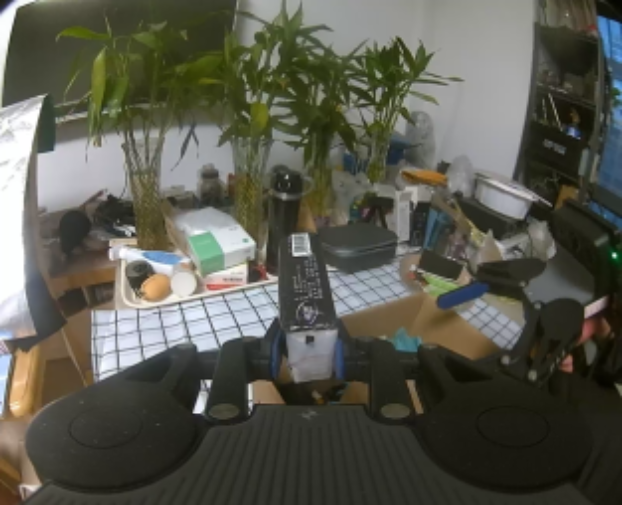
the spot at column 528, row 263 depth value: 23 centimetres
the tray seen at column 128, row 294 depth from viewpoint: 50 centimetres
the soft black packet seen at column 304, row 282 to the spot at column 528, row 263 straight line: 25 centimetres
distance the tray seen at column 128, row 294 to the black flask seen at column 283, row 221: 37 centimetres
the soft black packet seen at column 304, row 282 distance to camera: 13 centimetres
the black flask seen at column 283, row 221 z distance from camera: 61 centimetres
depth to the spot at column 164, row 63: 42 centimetres
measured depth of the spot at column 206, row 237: 60 centimetres
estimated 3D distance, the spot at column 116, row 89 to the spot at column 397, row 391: 58 centimetres
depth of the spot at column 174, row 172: 104 centimetres
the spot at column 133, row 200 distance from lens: 57 centimetres
